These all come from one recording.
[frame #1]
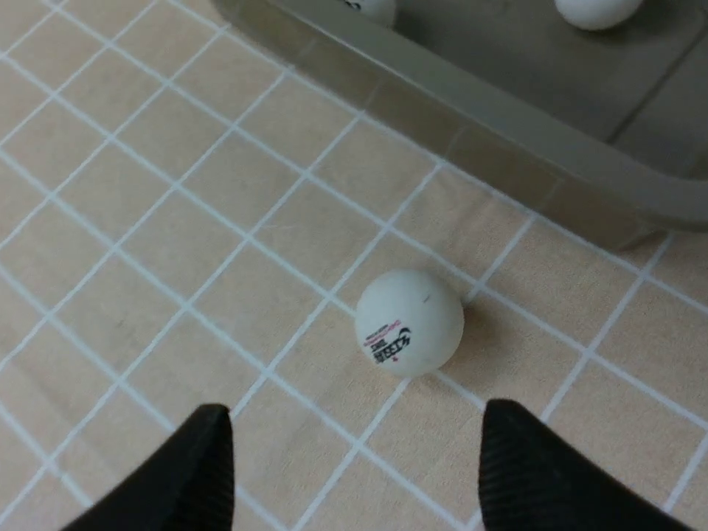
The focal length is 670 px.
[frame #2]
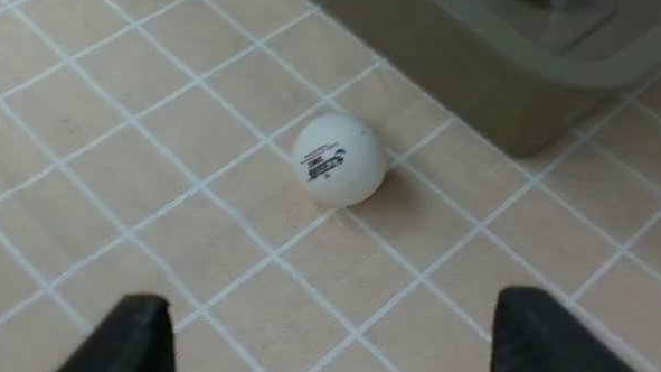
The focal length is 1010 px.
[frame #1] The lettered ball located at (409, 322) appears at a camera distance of 234 mm.
